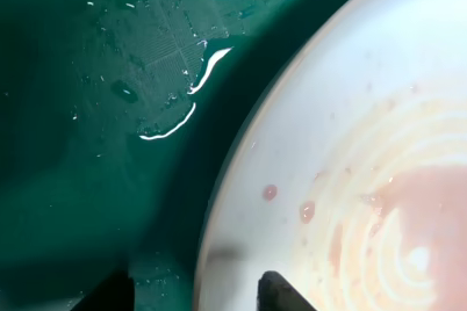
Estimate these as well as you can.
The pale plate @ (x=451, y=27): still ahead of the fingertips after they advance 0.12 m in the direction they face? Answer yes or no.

No

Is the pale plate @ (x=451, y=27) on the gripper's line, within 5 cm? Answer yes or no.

No

